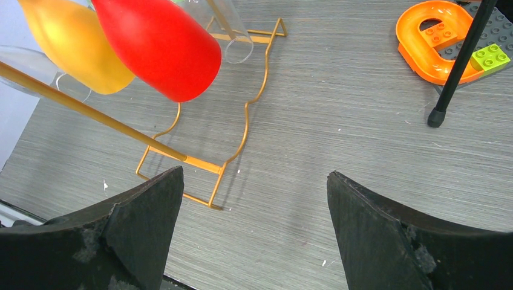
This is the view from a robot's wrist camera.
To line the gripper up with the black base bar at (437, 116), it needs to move 9.6 inches to the right.
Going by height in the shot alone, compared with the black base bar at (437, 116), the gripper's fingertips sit lower.
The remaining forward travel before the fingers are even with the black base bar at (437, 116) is 6.8 inches.
